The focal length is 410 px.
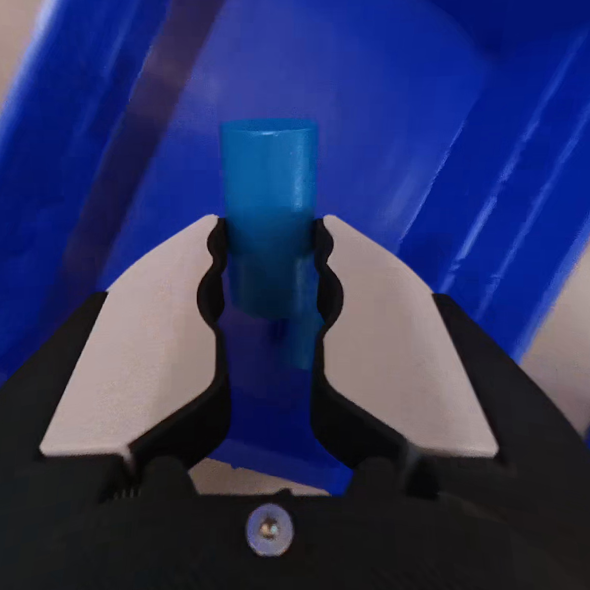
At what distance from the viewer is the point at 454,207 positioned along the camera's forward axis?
0.23 metres

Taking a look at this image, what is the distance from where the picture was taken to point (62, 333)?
82 mm

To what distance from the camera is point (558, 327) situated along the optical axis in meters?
0.36

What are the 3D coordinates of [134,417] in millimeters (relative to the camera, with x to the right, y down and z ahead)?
(-27, 19, 69)

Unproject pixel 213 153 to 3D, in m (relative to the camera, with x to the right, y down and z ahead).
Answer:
(-0.046, -0.081, 0.217)

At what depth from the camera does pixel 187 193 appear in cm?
22.1

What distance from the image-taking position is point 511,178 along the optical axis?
21.0cm

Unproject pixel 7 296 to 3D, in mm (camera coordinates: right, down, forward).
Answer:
(-124, -1, 169)

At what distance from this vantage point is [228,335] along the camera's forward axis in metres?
0.26

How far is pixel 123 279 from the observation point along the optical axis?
0.10 metres

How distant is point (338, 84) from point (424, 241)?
0.345 ft

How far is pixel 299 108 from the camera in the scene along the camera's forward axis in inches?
8.69

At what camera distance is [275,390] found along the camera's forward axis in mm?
281
